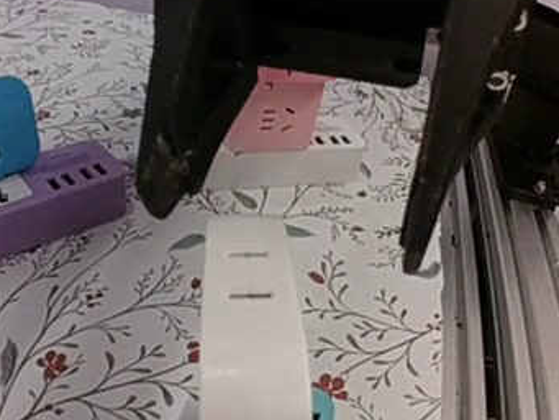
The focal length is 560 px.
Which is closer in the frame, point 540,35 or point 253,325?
point 253,325

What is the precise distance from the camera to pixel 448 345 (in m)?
0.30

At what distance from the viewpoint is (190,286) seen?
0.30 m

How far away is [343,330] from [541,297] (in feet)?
0.48

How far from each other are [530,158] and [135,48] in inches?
16.34

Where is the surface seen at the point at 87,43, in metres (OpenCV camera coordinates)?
(-0.208, -0.179, 0.563)

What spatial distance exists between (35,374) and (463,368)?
22.3cm

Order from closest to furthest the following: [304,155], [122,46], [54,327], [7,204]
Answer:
1. [54,327]
2. [7,204]
3. [304,155]
4. [122,46]

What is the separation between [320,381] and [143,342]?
8.8 cm

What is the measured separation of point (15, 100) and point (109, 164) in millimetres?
70

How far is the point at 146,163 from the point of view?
112 millimetres

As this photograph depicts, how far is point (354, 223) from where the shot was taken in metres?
0.38

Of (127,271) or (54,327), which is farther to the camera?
(127,271)

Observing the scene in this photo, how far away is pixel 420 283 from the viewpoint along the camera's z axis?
0.34 metres

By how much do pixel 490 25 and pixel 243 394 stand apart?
0.08m

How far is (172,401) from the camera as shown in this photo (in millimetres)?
240

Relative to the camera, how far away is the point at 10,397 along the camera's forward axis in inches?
8.70

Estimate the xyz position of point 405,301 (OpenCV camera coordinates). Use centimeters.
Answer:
(7.4, 5.4, 32.1)

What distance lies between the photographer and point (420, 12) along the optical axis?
14.9 cm

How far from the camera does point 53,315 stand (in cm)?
26.5

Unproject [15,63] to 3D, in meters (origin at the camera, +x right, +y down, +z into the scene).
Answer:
(-0.259, -0.143, 0.495)

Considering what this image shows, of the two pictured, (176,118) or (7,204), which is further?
(7,204)

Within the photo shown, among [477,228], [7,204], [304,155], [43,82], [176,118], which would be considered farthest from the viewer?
[43,82]
